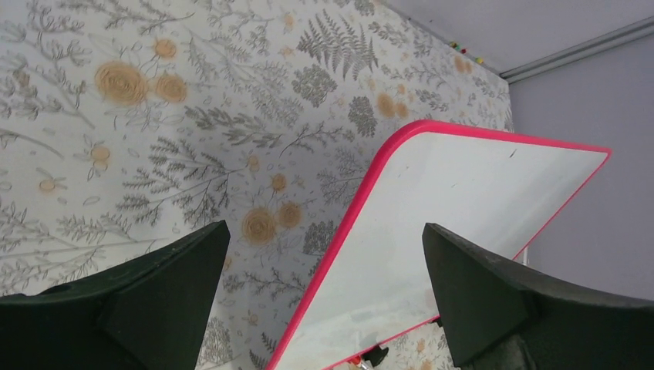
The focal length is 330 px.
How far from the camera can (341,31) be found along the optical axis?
0.476 m

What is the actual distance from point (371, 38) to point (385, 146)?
16.19 inches

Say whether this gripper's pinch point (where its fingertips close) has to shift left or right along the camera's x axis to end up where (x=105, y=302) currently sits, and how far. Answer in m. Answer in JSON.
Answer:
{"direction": "left", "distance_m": 0.044}

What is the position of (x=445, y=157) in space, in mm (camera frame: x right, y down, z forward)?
(70, -19, 200)

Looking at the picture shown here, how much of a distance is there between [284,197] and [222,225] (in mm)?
235

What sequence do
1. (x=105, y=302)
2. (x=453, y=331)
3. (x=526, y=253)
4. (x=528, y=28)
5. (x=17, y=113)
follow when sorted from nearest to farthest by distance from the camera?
(x=105, y=302) → (x=453, y=331) → (x=17, y=113) → (x=528, y=28) → (x=526, y=253)

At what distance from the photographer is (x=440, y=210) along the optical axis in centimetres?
24.6

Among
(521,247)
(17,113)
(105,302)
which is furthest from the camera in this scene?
(521,247)

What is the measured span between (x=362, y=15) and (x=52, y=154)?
17.54 inches

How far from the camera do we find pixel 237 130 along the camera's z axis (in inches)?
13.81

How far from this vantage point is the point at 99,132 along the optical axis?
271mm

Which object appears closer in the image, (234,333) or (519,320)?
(519,320)

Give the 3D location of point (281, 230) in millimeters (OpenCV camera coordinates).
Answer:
(-52, 47, 370)

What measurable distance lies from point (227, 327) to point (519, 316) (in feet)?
0.982

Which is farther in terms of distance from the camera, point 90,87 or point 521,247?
point 521,247

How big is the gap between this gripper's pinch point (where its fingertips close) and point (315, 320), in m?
0.136

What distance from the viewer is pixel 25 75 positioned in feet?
0.807

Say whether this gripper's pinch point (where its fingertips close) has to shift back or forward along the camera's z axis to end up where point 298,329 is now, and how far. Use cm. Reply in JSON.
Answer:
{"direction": "forward", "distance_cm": 10.0}

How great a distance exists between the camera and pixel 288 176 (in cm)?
38.4

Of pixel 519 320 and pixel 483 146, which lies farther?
pixel 483 146

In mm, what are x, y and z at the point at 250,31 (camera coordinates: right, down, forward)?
(-90, -180, 378)

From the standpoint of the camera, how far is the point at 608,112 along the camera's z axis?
2.364ft

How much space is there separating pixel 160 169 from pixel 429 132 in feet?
0.784

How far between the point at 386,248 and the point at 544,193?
23.4cm

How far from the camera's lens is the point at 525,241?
1.546ft

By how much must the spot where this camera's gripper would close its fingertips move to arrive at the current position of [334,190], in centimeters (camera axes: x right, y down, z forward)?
(0.9, -1.6, 27.8)

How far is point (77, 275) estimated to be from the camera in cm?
25.0
